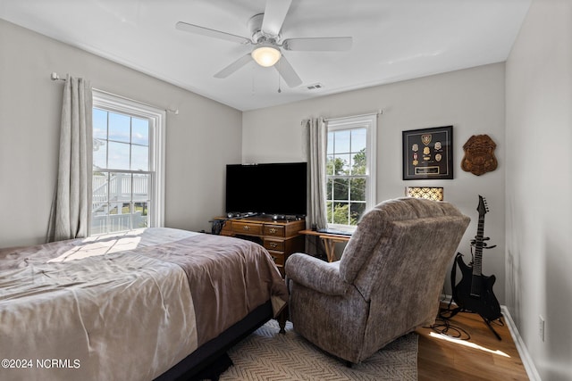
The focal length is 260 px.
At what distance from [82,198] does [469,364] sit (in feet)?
11.5

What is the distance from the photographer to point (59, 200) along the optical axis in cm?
234

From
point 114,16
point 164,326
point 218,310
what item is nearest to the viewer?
point 164,326

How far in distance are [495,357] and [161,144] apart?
3.86m

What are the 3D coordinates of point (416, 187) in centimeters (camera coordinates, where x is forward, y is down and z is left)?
(303, -3, -150)

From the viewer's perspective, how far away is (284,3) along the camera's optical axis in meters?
1.61

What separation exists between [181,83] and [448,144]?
3.33 meters

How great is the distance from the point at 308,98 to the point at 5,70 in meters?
3.20

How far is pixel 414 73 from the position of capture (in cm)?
305

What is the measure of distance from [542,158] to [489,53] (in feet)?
4.95

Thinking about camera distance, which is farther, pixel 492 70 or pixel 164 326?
pixel 492 70

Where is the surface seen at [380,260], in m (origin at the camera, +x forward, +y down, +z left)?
(1.59, 0.43, -0.57)

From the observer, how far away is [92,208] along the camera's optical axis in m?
2.71

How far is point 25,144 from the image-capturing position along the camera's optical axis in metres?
2.23

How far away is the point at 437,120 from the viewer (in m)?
3.06

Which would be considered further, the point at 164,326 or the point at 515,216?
the point at 515,216

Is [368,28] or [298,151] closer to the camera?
[368,28]

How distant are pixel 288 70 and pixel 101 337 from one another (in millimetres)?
2316

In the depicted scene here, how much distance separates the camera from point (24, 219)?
2.23 m

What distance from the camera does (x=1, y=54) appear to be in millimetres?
2096

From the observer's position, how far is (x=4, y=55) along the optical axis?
6.93ft

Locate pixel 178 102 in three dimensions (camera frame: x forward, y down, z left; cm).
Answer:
(350, -118, 144)

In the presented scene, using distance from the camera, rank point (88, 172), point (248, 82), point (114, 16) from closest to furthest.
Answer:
point (114, 16) < point (88, 172) < point (248, 82)
